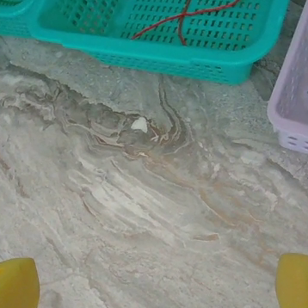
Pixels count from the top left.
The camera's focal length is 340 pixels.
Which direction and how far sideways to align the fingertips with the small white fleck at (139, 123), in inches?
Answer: 0.6 to the left
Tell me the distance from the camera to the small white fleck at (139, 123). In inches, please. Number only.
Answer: 15.6
